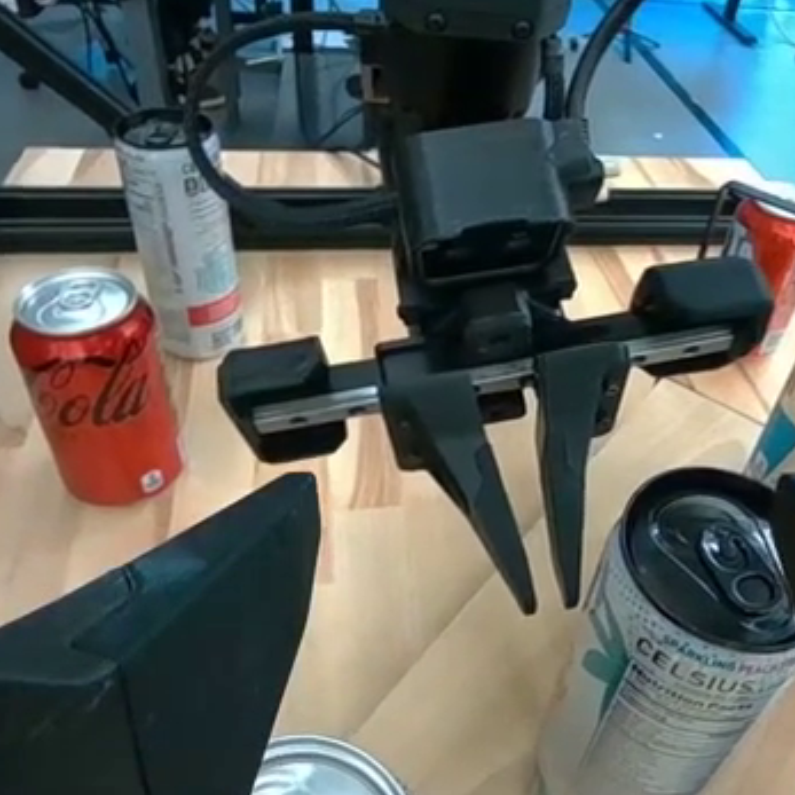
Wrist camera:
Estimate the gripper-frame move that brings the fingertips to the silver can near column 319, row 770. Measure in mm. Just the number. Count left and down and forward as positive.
(50, 84, 29)
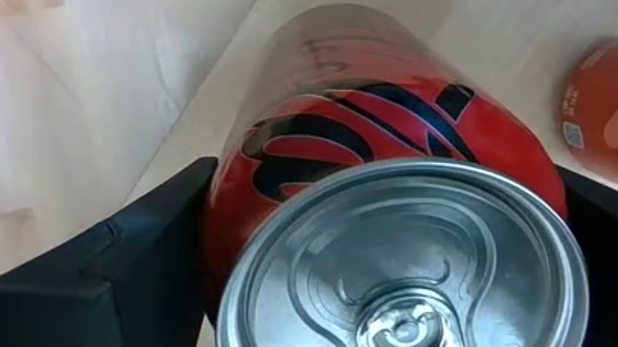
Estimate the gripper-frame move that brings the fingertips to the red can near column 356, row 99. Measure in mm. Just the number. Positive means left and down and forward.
(8, -29, -24)
